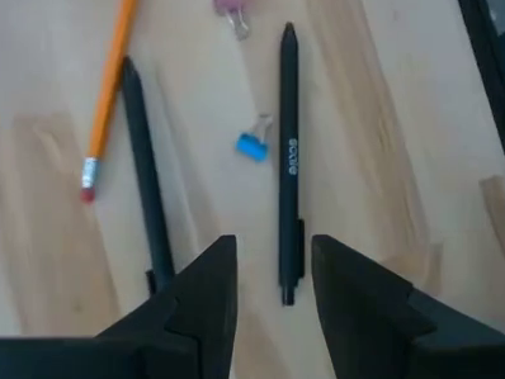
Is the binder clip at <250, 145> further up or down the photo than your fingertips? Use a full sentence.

The binder clip at <250, 145> is further up in the photo.

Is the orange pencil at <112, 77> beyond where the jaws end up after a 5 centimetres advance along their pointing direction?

Yes.

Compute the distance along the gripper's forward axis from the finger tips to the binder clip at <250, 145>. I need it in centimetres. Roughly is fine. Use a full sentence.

To be level with the binder clip at <250, 145>, the gripper must still advance 10 centimetres.

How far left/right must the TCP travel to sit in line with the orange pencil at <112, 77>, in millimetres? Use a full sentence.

Compared with the fingertips, the orange pencil at <112, 77> sits off to the side by 72 millimetres to the left.

